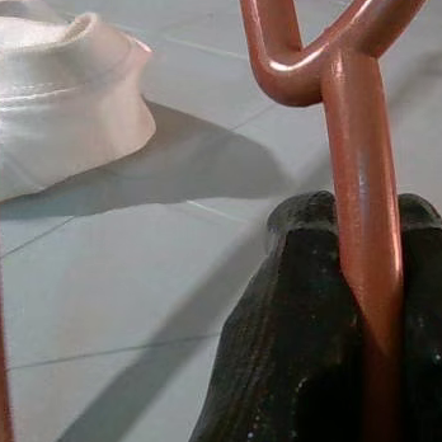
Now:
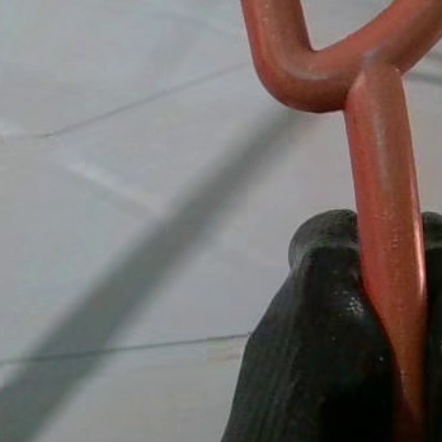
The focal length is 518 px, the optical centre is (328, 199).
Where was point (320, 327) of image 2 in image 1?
on the gripper
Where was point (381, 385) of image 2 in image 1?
on the gripper
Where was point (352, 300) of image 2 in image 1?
on the gripper
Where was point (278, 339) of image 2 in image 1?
on the gripper
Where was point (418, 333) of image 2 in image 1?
on the gripper
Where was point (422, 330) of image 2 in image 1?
on the gripper
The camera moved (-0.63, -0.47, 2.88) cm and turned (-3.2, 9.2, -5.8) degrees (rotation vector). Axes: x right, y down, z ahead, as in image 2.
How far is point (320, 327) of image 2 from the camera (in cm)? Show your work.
Same point in image 1: it moves with the camera, so can't triangulate
Depth ~ 6.1 cm
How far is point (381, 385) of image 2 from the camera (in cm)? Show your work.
Same point in image 1: it moves with the camera, so can't triangulate
Depth ~ 6.0 cm
